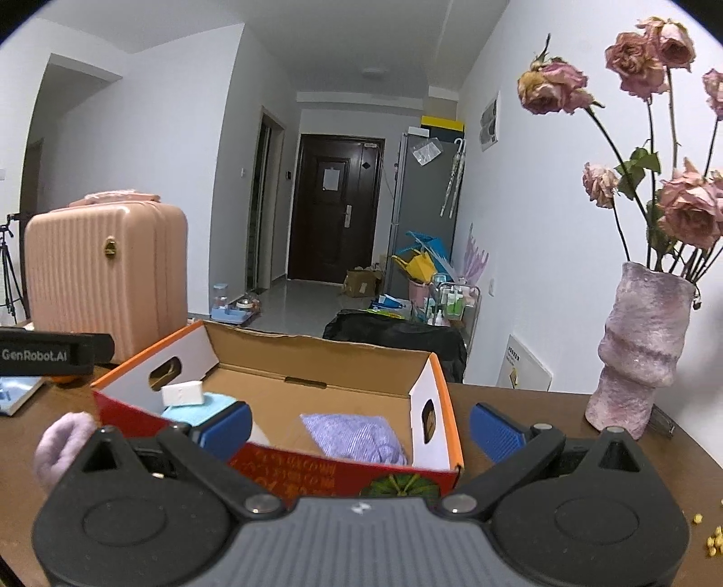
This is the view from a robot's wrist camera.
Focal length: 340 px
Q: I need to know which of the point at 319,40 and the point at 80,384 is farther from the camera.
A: The point at 319,40
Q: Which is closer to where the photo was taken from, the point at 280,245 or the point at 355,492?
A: The point at 355,492
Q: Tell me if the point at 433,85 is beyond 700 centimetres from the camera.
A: No
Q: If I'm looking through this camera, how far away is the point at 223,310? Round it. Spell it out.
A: Two hundred seventy-four centimetres
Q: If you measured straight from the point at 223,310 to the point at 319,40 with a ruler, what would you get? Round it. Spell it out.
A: Two hundred seventy-three centimetres
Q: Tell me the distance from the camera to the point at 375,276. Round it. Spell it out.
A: Four hundred fifteen centimetres
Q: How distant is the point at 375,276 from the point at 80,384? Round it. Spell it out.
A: Three hundred ninety-one centimetres
